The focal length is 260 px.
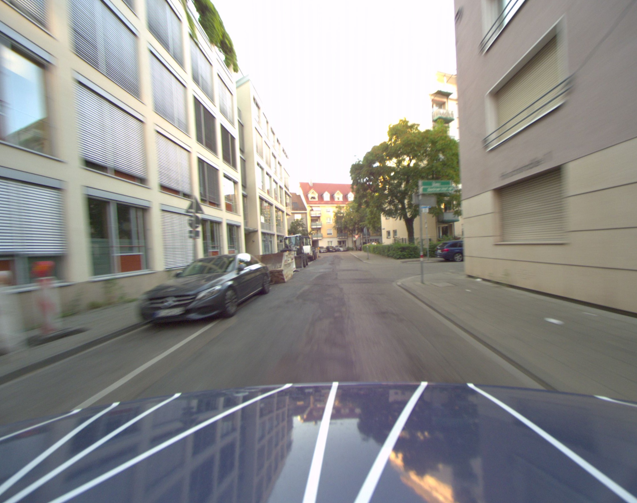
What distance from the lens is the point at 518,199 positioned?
21.4 feet

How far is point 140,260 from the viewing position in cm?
1001

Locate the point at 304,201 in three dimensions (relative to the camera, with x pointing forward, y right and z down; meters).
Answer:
(66.91, -3.24, -12.71)

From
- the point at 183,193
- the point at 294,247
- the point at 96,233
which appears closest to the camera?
the point at 96,233

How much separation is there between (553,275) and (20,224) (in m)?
11.7

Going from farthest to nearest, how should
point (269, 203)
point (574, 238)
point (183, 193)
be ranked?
point (269, 203) → point (183, 193) → point (574, 238)

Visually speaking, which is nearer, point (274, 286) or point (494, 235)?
point (494, 235)

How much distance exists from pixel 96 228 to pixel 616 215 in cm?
1477

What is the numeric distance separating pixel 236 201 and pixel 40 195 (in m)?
13.1

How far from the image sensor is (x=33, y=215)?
6.64 meters

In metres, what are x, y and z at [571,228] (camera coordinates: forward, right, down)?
(4.74, 4.90, -0.45)

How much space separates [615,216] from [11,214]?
38.4ft

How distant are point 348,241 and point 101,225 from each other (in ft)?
198

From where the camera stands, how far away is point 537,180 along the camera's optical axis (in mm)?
5760

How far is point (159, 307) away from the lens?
5.40 meters

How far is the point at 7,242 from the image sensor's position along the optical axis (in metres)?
6.11

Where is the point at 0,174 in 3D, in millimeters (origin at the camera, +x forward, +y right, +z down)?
(6049, -6704, -1634)

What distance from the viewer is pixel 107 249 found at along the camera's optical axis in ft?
28.3

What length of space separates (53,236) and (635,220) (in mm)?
11829

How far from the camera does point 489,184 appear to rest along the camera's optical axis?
733 centimetres

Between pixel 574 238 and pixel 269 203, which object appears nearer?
pixel 574 238

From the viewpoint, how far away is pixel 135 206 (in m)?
9.66

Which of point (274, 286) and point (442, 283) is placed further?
point (274, 286)
